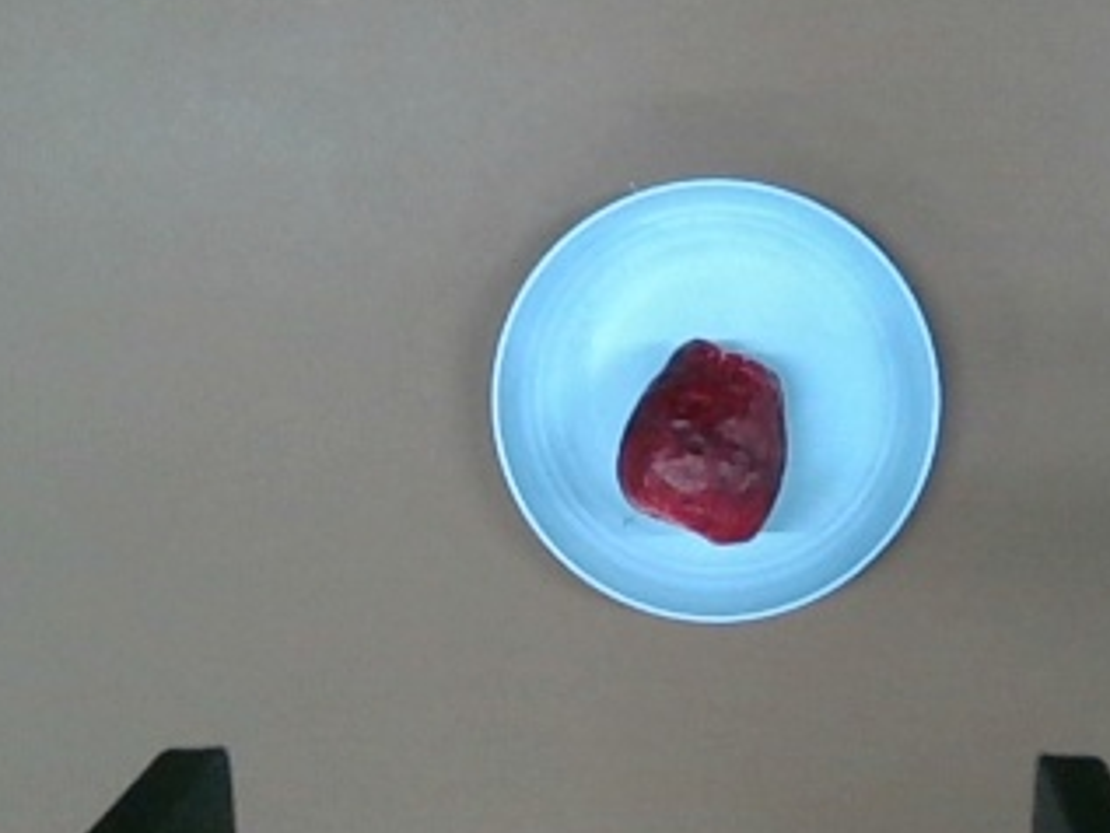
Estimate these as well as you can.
- Which is the more compact object in reality, the light blue plate at pixel 744,264 or the dark red apple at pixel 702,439?
= dark red apple
- Quick one: in the image, is the light blue plate at pixel 744,264 down or up from the dark red apple?
= up
